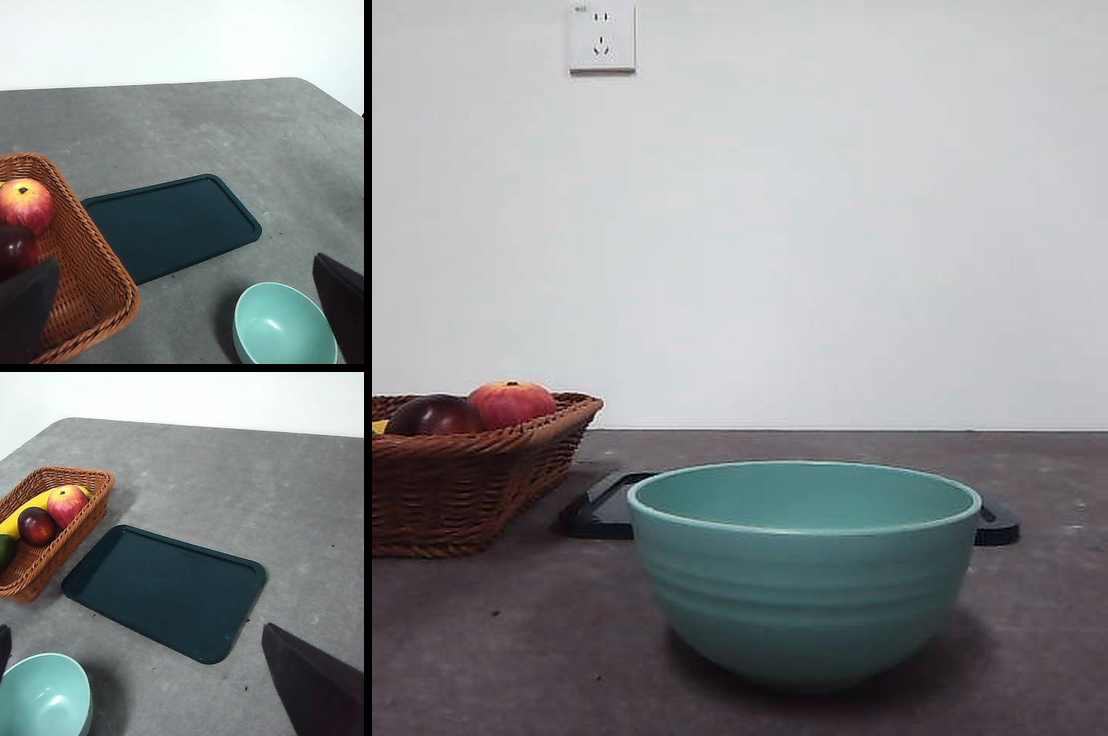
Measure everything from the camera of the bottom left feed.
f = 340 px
> Which way should I jog the tool to line it up with the dark flat tray at pixel column 164, row 592, left or right?
right
> How far ahead of the fingertips, in the direction they point, is the dark flat tray at pixel column 164, row 592, in centimetres? A rough figure will do. Don't use digits.
thirty-two centimetres
